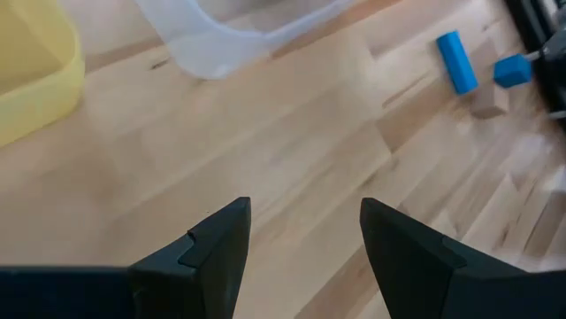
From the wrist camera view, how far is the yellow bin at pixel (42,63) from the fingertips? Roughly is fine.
7 inches
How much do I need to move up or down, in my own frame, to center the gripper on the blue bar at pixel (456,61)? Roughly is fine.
2 inches up
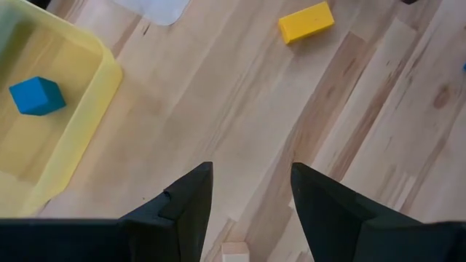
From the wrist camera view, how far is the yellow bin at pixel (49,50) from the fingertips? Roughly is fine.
12 inches
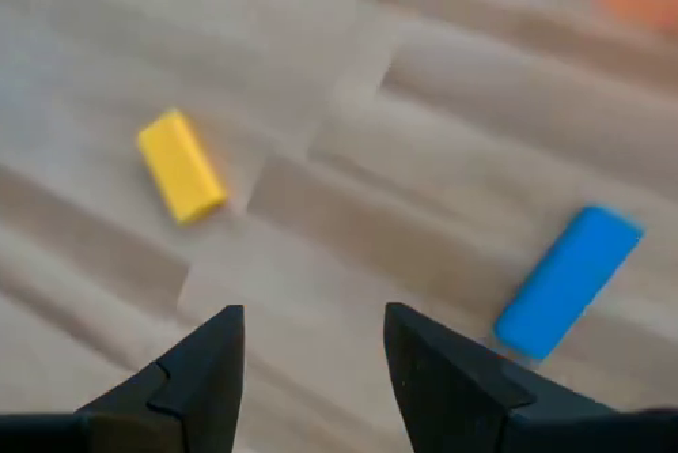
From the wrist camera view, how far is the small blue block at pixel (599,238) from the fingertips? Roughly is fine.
7 inches
